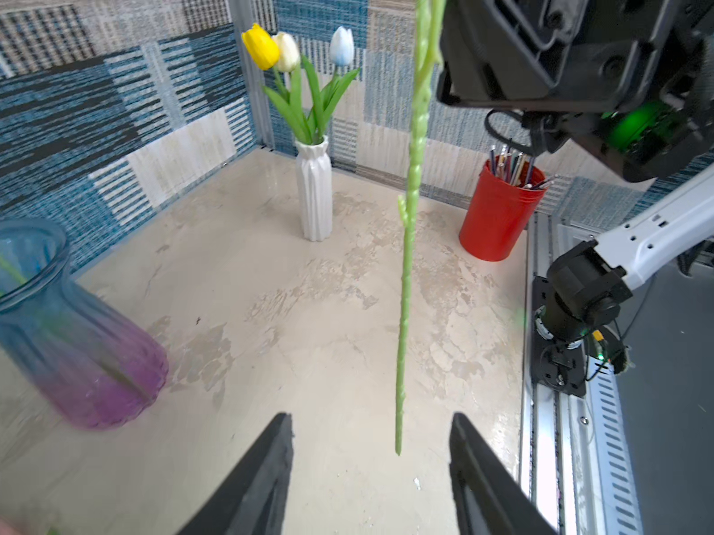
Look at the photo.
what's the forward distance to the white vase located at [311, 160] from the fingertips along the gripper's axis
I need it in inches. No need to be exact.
17 inches
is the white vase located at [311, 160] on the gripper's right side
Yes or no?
no
